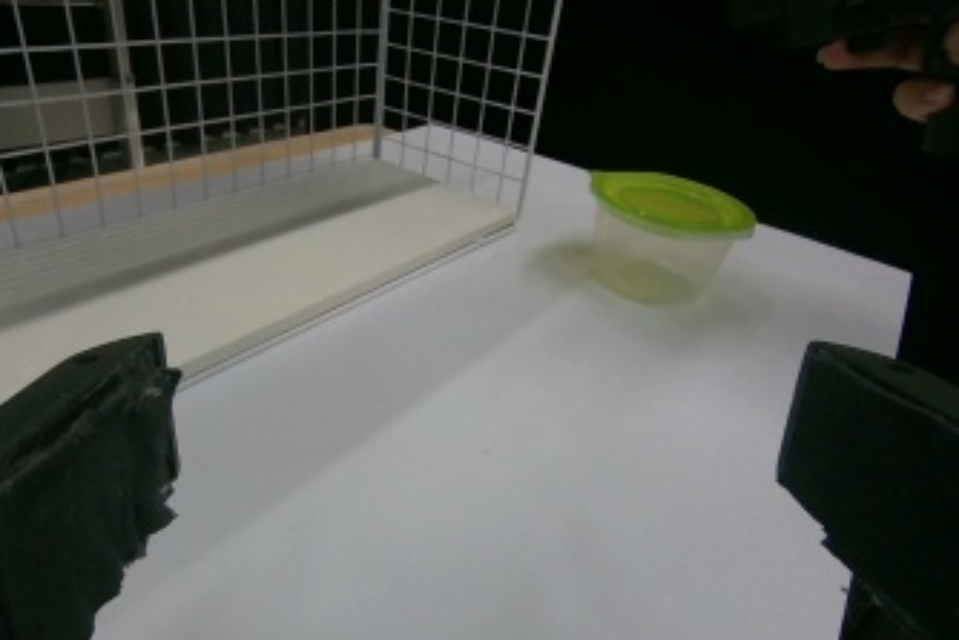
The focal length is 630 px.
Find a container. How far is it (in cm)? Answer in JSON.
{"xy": [670, 219], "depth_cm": 37.6}
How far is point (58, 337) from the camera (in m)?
0.29
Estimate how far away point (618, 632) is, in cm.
21.1
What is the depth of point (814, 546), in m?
0.25
